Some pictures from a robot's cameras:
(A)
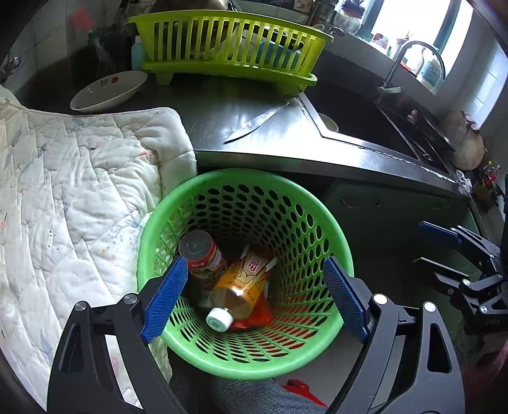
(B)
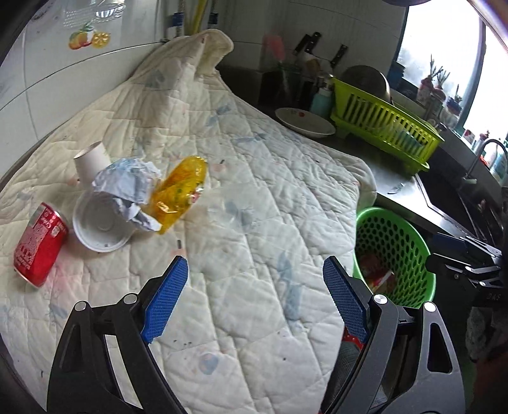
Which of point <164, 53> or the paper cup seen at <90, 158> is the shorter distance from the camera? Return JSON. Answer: {"estimate": "paper cup seen at <90, 158>"}
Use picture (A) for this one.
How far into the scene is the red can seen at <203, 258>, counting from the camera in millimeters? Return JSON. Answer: {"estimate_mm": 267}
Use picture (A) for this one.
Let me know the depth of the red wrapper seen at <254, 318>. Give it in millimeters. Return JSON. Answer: {"estimate_mm": 315}
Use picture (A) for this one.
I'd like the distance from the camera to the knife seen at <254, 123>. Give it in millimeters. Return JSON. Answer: {"estimate_mm": 306}
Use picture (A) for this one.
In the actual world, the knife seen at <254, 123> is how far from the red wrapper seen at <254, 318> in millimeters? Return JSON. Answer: {"estimate_mm": 342}
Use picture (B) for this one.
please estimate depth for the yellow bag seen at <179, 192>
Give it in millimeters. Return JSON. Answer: {"estimate_mm": 227}
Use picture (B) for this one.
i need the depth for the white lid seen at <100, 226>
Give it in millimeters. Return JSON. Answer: {"estimate_mm": 199}
